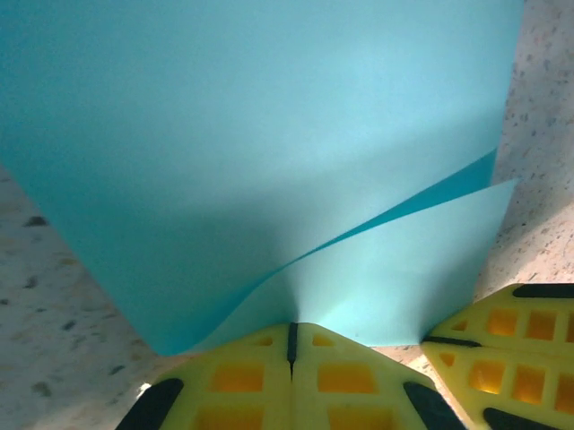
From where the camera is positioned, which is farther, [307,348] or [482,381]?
[482,381]

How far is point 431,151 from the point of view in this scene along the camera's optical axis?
9.1 centimetres

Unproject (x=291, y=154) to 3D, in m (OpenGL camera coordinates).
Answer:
(0.001, 0.012, -0.068)

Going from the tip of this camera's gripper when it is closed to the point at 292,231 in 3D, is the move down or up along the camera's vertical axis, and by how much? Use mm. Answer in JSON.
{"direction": "up", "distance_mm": 30}

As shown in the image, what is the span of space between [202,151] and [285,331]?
47 millimetres

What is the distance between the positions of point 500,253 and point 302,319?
91 millimetres

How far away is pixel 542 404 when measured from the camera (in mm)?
94

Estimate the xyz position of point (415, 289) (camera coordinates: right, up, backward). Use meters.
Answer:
(0.043, -0.025, -0.117)

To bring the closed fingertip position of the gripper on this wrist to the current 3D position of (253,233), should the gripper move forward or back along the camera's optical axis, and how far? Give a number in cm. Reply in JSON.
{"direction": "back", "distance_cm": 1.9}

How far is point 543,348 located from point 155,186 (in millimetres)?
117

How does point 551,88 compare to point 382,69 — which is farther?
point 551,88

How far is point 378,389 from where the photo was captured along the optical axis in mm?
62

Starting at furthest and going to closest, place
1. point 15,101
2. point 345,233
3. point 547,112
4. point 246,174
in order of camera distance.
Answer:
point 547,112, point 345,233, point 246,174, point 15,101

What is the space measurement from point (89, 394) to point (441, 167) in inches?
3.95

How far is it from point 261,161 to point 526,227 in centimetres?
12.3

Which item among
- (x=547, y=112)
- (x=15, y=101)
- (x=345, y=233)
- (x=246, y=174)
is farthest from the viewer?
(x=547, y=112)

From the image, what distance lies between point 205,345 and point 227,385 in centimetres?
1.4

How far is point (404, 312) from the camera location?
0.120m

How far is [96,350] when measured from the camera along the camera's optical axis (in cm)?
6.8

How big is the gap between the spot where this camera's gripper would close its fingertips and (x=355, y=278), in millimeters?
25

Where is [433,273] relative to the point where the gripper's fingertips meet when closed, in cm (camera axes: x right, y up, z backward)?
(4.9, 1.4, -2.6)

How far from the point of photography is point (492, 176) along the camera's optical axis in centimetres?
10.9

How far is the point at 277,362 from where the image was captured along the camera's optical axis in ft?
0.227

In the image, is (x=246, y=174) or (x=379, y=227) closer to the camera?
(x=246, y=174)

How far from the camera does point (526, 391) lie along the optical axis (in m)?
0.102

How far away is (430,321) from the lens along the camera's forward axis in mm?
131

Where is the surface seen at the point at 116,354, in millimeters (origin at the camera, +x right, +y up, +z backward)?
(-35, -29, -71)
